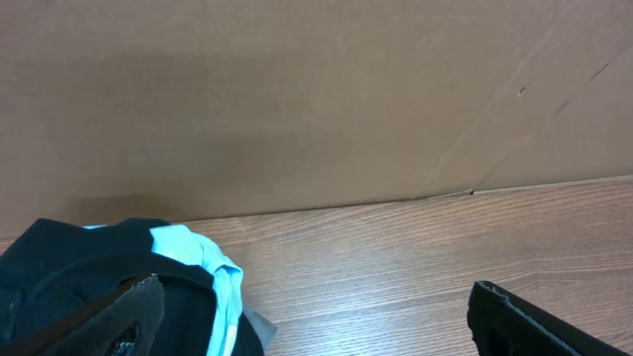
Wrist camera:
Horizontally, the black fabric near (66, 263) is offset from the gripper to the left.
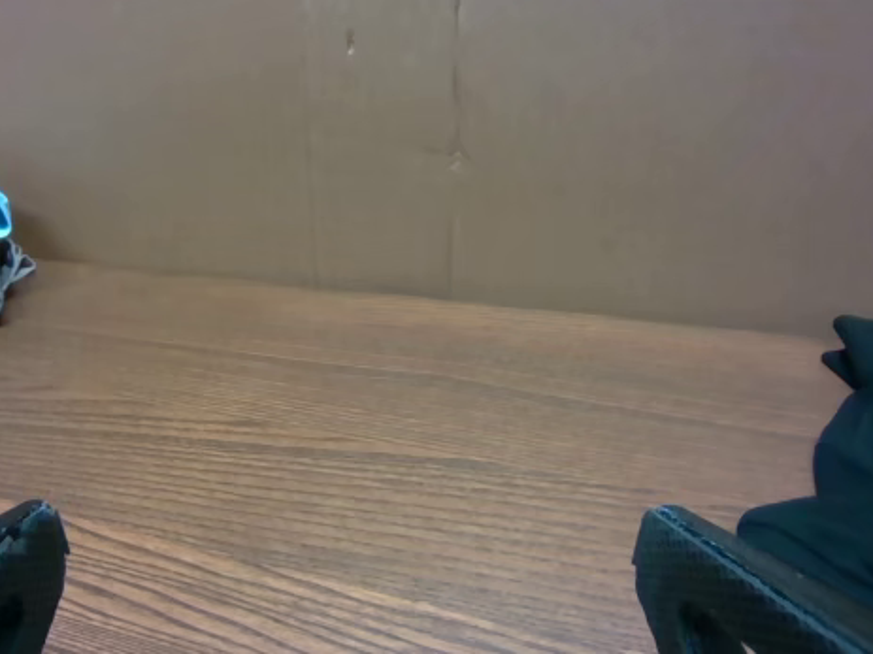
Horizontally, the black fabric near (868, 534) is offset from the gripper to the right.
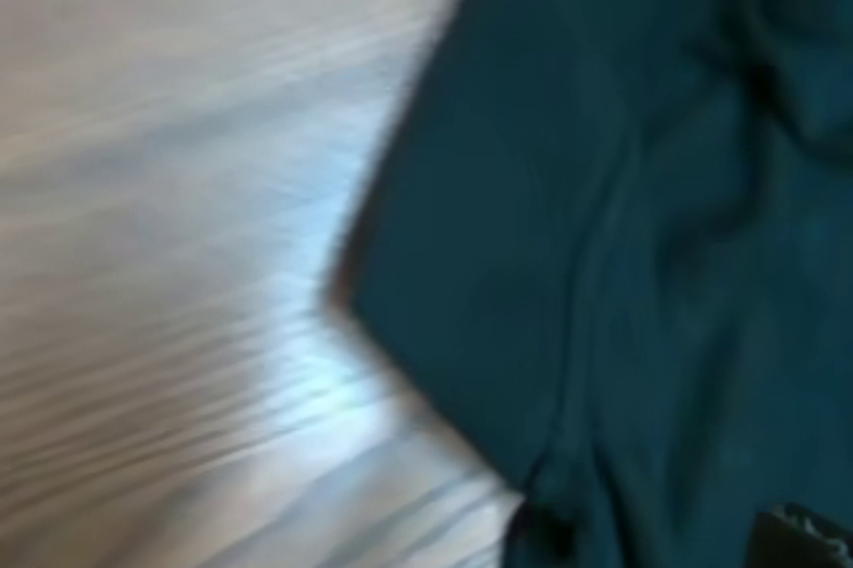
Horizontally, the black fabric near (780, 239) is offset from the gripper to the right.
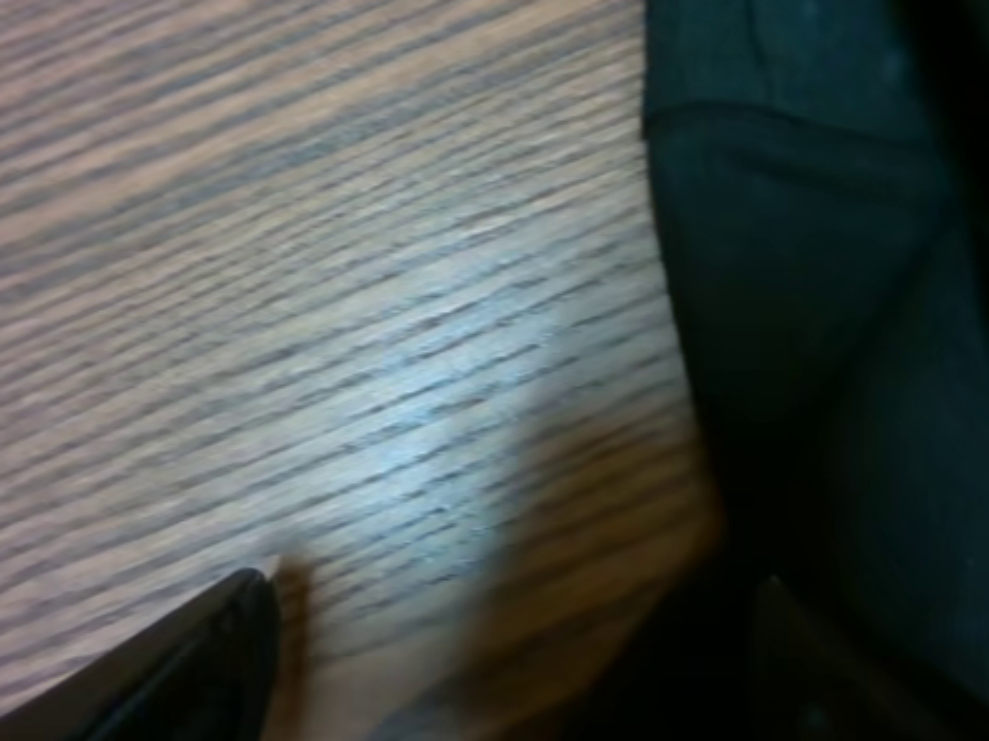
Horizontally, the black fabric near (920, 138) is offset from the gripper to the right.
